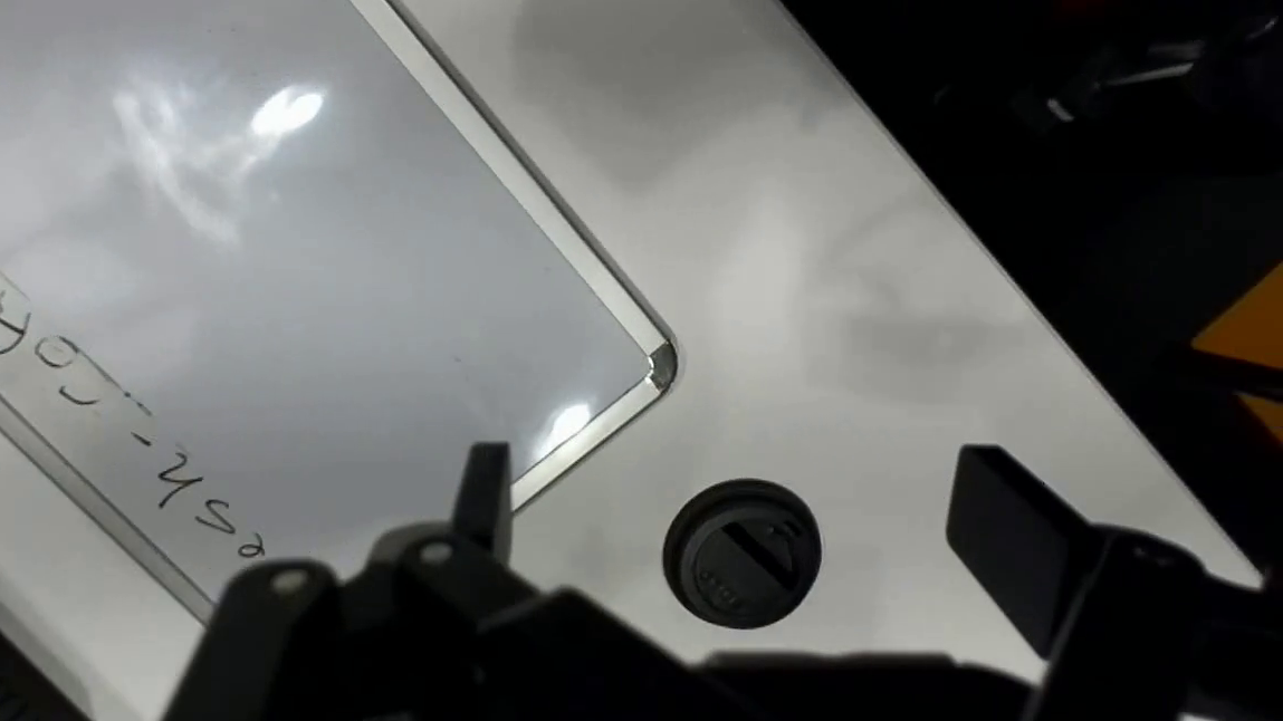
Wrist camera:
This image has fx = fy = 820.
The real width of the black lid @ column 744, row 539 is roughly eight centimetres.
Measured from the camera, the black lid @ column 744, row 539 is forty-two centimetres away.
